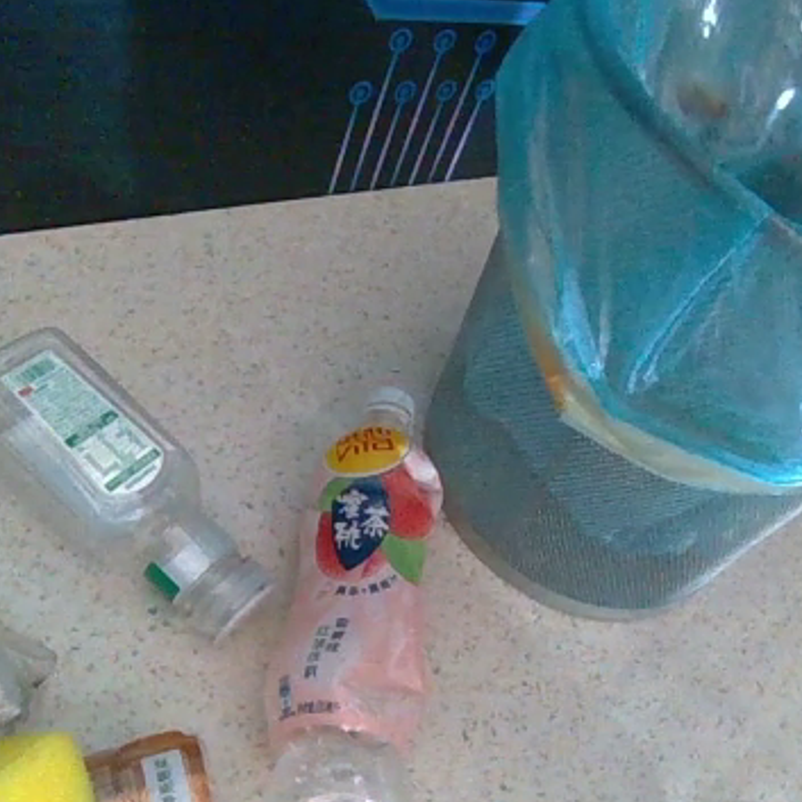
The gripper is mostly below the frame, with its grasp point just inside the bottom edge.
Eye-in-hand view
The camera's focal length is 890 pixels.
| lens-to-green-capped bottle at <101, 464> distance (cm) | 38.9 |
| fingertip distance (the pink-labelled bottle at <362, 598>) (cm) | 32.0 |
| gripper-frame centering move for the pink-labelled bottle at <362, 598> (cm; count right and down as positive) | (-7.3, 16.6) |
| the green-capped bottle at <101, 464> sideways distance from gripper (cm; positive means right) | -18.7 |
